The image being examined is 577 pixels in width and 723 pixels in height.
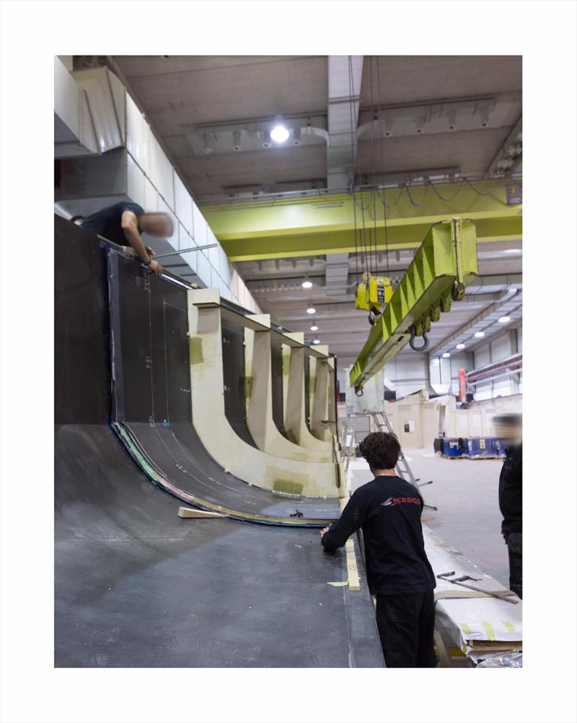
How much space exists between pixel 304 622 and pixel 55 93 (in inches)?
140

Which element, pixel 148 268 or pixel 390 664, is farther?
pixel 148 268

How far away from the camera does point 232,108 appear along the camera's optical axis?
237 inches

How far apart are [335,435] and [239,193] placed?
4.33m

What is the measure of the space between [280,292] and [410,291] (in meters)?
10.3

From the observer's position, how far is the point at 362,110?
6.19 m

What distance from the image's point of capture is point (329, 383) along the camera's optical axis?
8500 mm

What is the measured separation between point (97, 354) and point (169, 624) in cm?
172

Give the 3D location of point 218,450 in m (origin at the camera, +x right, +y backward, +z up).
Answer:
(-0.55, -3.77, -0.70)

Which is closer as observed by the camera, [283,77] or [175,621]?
[175,621]

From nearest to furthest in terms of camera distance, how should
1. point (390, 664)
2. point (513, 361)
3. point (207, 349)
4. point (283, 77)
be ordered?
point (390, 664) < point (207, 349) < point (283, 77) < point (513, 361)

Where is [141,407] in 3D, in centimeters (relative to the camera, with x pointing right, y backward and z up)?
(-97, -316, -30)

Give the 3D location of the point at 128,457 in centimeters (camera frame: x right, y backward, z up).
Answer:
(-92, -275, -55)

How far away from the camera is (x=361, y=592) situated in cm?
174

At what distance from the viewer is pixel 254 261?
10.9 m

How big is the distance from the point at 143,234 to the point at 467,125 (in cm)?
444

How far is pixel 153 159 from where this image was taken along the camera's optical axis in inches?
194

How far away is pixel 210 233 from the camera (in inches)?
289

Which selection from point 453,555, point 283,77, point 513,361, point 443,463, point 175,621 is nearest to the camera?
point 175,621

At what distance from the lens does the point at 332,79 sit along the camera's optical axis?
5.17 meters

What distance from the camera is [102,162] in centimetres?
420

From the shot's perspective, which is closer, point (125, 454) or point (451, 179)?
point (125, 454)

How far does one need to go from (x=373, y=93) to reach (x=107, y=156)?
3.50 m
